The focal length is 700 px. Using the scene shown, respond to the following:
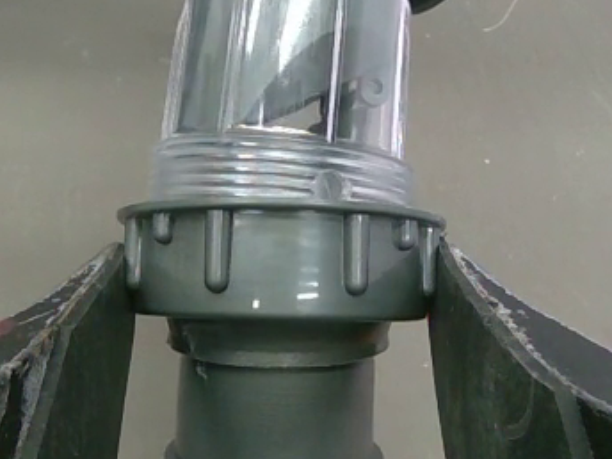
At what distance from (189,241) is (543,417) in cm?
6.6

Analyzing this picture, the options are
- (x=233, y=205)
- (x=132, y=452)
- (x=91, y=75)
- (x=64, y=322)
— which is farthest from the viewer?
(x=91, y=75)

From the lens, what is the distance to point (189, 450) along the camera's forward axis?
0.13 meters

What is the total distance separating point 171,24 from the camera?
40.3cm

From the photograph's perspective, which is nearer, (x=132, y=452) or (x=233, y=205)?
(x=233, y=205)

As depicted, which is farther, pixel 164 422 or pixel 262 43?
pixel 164 422

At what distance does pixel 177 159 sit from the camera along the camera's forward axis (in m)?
0.13

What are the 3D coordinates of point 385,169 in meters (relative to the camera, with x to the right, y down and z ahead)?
(0.015, -0.012, 0.133)

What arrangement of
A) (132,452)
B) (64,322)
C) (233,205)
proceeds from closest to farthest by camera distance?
(64,322)
(233,205)
(132,452)

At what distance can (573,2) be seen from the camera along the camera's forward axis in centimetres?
58.4

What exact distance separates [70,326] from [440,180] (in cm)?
34.8

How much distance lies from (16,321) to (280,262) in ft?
0.14

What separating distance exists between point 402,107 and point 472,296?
0.05m

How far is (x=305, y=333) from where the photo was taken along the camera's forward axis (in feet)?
0.41

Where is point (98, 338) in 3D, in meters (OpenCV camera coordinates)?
(-0.033, 0.017, 0.114)

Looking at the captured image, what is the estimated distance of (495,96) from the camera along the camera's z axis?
48.4 centimetres

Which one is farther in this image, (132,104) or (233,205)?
(132,104)

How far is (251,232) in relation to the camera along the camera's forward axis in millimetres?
121

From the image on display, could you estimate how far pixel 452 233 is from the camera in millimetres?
410

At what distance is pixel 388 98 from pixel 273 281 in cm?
4.5

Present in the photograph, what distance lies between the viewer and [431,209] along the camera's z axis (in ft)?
1.35

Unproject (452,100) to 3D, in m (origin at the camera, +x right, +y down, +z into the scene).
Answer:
(0.099, -0.087, 0.464)
